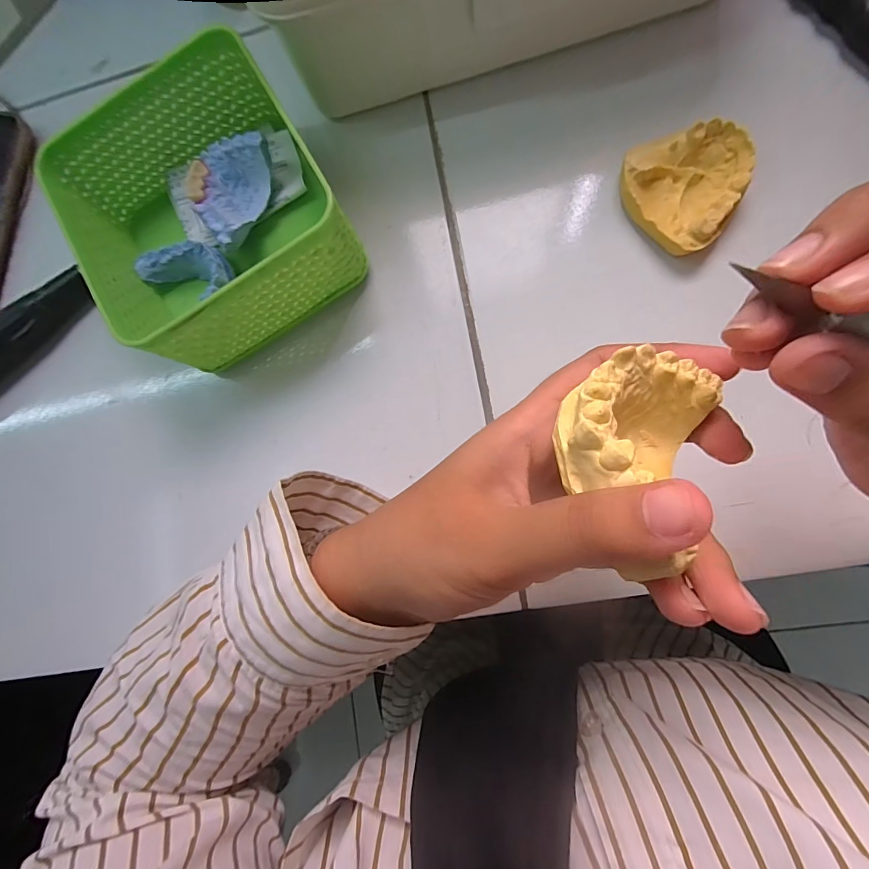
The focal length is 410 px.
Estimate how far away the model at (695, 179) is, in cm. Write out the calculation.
Endpoints: (696, 123), (695, 253)
Actual size ≈ 7.1 cm
Size in pixels = √((696 - 695)² + (253 - 123)²) = 130 px
Depth = focal length · actual size / size in pixels = 410 · 7.1 / 130 = 22.4 cm
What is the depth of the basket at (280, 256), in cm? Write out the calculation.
Endpoints: (121, 90), (272, 341)
Actual size ≈ 16.8 cm
Size in pixels = √((272 - 121)² + (341 - 90)²) = 293 px
Depth = focal length · actual size / size in pixels = 410 · 16.8 / 293 = 23.5 cm
